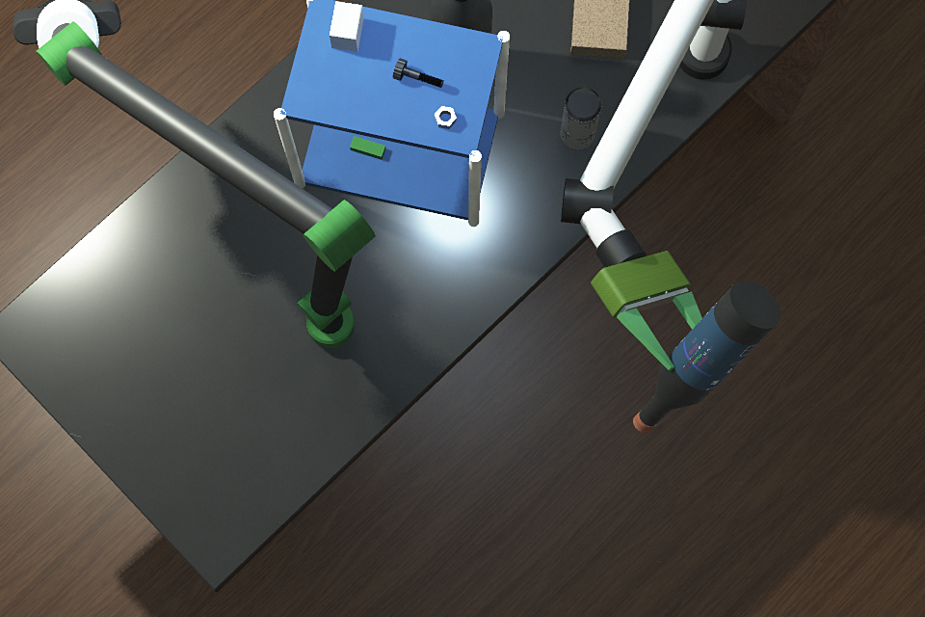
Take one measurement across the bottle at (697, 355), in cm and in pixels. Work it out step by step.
Real size ≈ 7.4 cm
Opposite edges: (682, 340), (722, 379)
Size in pixels = √((722 - 682)² + (379 - 340)²) = 56 px
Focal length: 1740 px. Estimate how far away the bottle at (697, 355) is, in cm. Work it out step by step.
Distance = focal length × real size / size in pixels = 1740 × 7.4 / 56 = 229.9 cm
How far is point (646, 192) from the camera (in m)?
3.296
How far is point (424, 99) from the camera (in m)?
2.340
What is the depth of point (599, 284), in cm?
237.2
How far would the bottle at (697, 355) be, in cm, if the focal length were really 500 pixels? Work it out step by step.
Distance = focal length × real size / size in pixels = 500 × 7.4 / 56 = 66.1 cm
